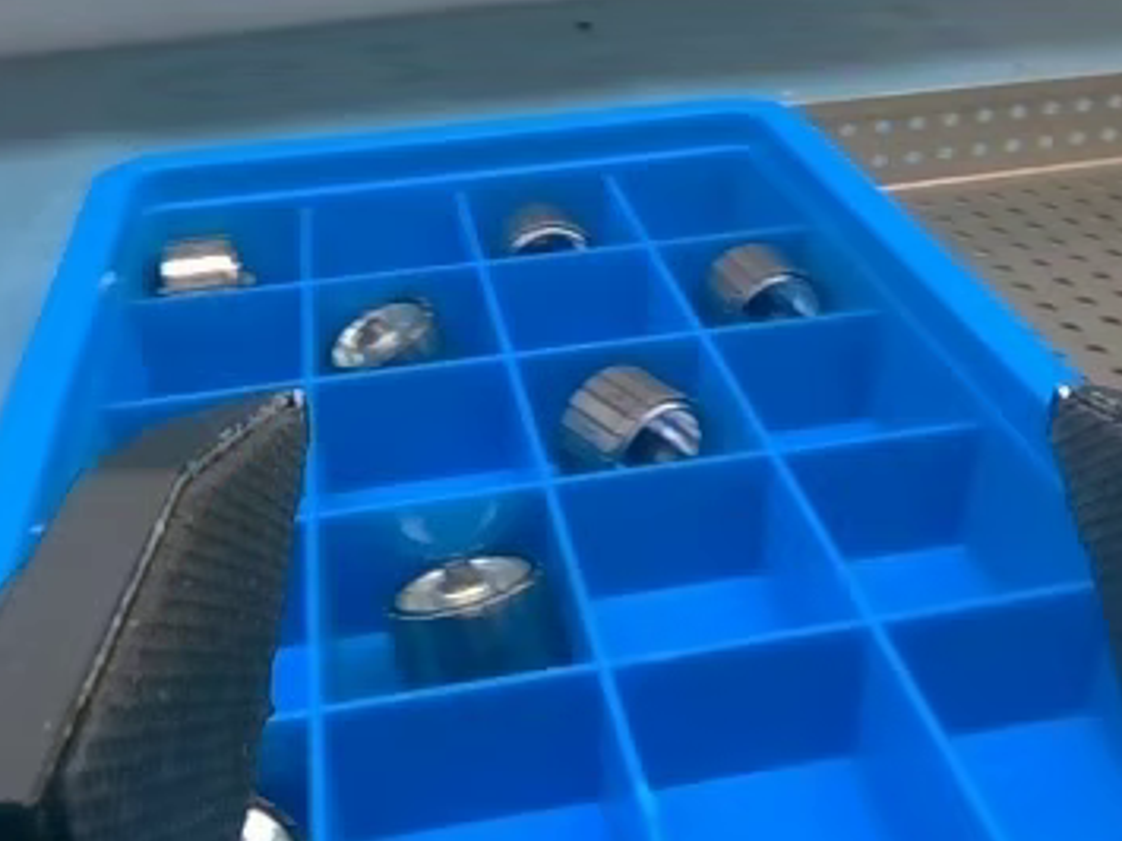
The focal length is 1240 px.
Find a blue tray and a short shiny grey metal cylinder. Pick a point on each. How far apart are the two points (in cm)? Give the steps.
Blue tray: pixel (817, 820), depth ≈ 22.9 cm
Short shiny grey metal cylinder: pixel (472, 618), depth ≈ 25.2 cm
Difference in the image plane ≈ 7.3 cm
Depth difference = 25.2 − 22.9 = 2.3 cm
Distance = √(difference in the image plane² + depth difference²) = √(7.3² + 2.3²) = 7.7 cm
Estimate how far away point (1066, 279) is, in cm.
43.9
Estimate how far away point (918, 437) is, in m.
0.287
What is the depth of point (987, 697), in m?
0.239
